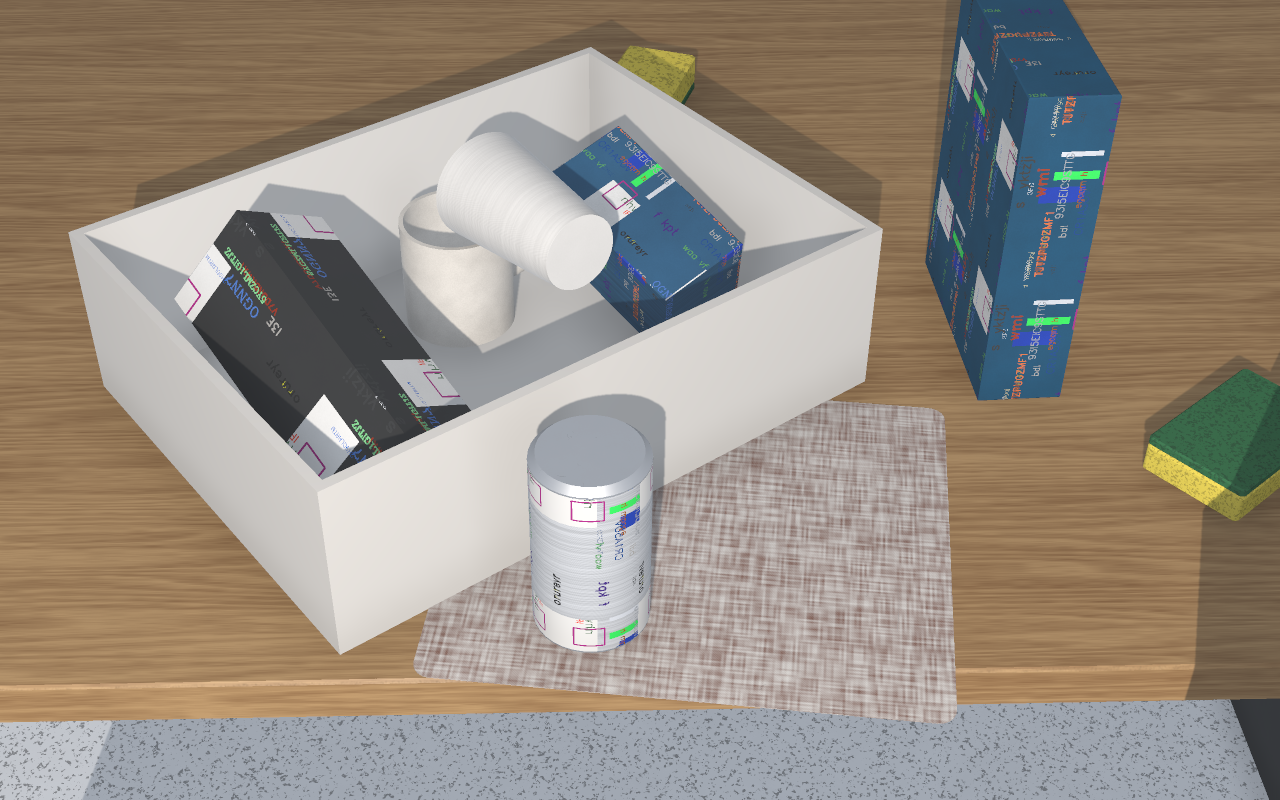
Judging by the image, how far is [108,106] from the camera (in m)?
1.429

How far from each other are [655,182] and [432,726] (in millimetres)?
934

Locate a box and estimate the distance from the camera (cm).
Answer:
[1019,191], 104.1 cm

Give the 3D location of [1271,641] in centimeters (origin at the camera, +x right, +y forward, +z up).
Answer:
(35.3, 97.8, -13.5)

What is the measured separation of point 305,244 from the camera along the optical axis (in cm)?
103.2

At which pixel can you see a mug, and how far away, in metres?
(452, 281), 1.142 metres

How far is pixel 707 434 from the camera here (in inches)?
42.33

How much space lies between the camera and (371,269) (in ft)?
4.037

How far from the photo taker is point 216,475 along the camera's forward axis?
1018 millimetres

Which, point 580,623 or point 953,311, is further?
point 953,311

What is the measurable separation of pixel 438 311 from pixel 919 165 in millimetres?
430

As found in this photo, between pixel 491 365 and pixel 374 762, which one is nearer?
pixel 491 365

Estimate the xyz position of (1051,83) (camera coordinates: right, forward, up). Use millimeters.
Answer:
(239, 1016, 184)

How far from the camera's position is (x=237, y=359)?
3.322 feet

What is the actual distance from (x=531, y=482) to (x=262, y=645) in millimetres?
188

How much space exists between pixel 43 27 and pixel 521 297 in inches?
23.58

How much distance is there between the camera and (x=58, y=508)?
1.052 m

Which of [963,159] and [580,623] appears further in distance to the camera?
[963,159]

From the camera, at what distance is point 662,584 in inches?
39.64
